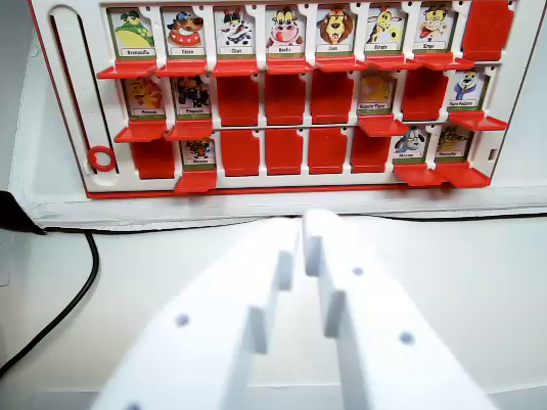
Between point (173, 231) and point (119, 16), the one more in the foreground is point (119, 16).
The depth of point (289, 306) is twenty-six centimetres.
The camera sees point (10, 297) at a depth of twenty-six centimetres.
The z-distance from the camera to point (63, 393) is twenty-three centimetres.
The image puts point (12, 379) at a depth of twenty-three centimetres.
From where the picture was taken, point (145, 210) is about twenty-seven centimetres away.
